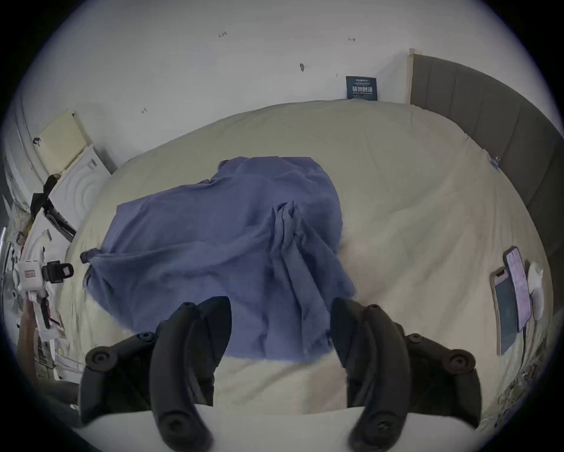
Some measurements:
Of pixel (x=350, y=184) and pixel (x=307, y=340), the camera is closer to pixel (x=307, y=340).
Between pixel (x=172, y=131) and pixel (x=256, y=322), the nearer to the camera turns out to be pixel (x=256, y=322).
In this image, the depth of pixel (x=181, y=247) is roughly 24 cm.
